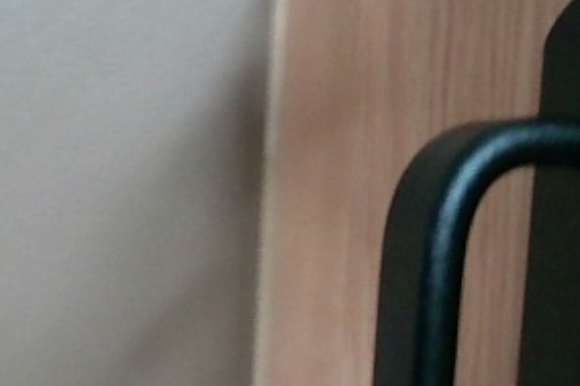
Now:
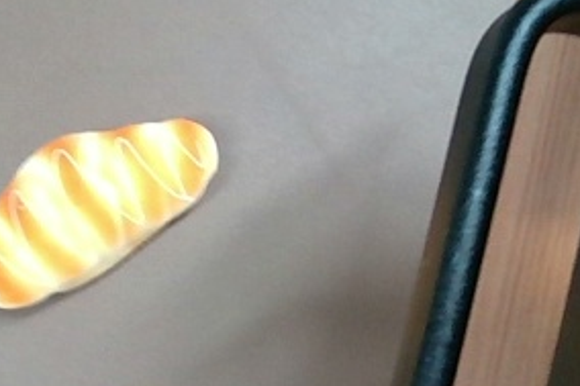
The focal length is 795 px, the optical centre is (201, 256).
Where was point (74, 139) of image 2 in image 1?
out of view
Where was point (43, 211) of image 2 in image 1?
out of view
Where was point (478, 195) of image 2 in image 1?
moved
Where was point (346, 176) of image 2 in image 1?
out of view
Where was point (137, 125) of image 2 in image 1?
out of view
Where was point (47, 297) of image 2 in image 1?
out of view
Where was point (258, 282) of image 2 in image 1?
out of view
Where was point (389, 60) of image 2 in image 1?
out of view
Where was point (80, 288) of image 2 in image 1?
out of view
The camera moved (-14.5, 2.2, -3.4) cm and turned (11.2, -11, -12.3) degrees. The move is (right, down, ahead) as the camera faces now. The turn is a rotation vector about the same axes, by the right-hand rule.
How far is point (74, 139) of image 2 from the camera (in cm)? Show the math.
Match in image 1: out of view, so can't triangulate
Depth ≈ 35.6 cm
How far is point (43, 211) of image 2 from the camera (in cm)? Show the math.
Match in image 1: out of view, so can't triangulate
Depth ≈ 35.0 cm
